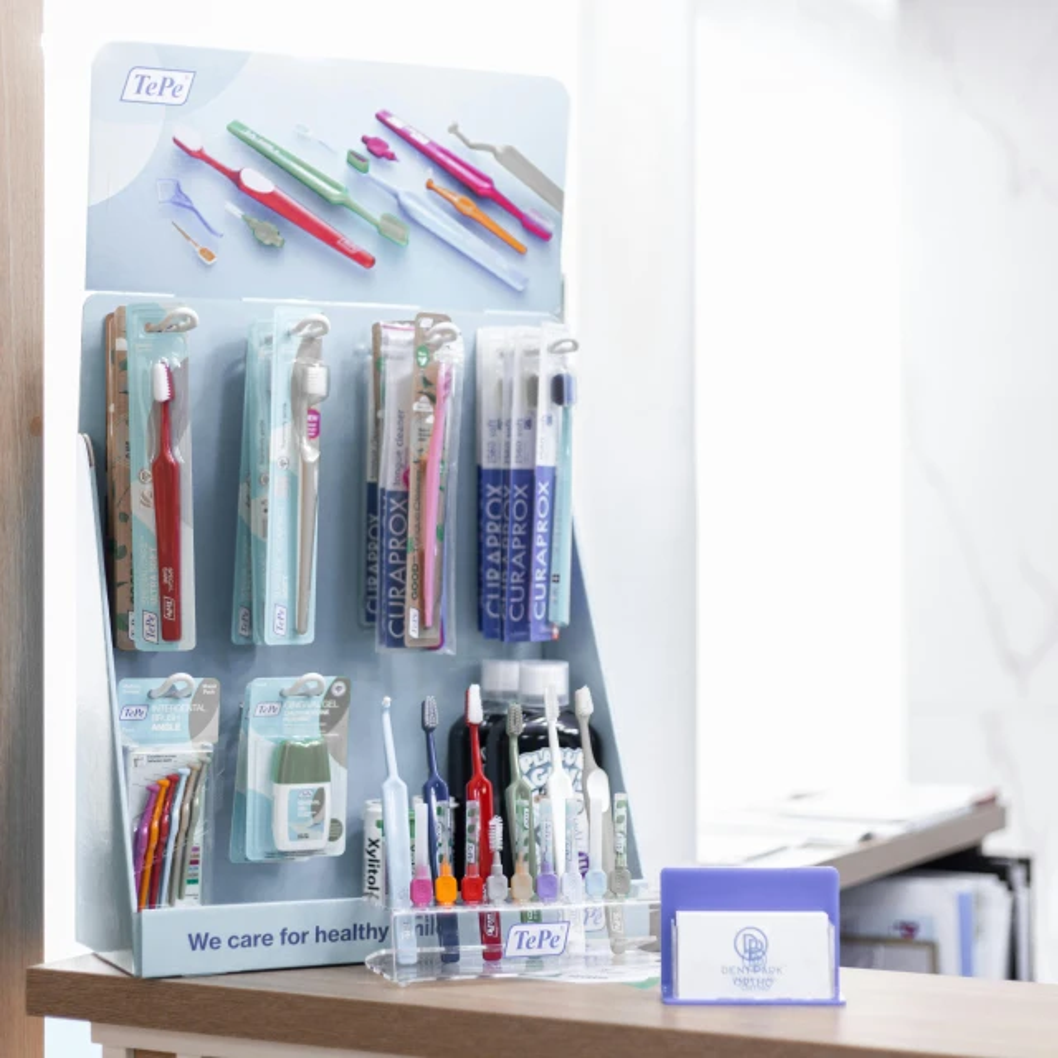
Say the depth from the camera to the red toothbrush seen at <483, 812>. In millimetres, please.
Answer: 1463 millimetres
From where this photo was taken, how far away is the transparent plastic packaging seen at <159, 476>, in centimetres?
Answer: 146.7 centimetres
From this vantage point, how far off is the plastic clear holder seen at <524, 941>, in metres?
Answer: 1.408 metres
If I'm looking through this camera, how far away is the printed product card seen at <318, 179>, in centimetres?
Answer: 156.8 centimetres
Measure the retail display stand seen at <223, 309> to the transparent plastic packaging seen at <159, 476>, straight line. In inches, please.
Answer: 5.0 inches
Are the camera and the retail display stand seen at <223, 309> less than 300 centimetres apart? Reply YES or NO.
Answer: YES
